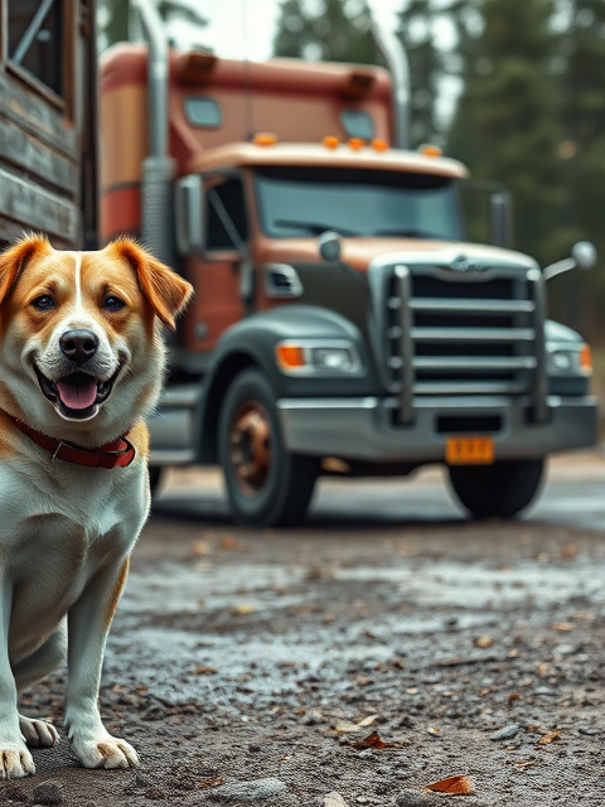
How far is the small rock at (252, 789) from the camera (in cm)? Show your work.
Opposite edges: (210, 796), (285, 785)
True size ≈ 16.9 cm
Size in pixels = √((285 − 210)² + (796 − 785)²) = 76 px
Focal length ≈ 1330 px
Depth = focal length × true size / size in pixels = 1330 × 16.9 / 76 = 295.7 cm
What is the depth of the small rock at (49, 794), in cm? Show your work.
Opposite edges: (32, 794), (62, 794)
True size ≈ 6.5 cm
Size in pixels = 62 − 32 = 30 px
Depth = focal length × true size / size in pixels = 1330 × 6.5 / 30 = 288.2 cm
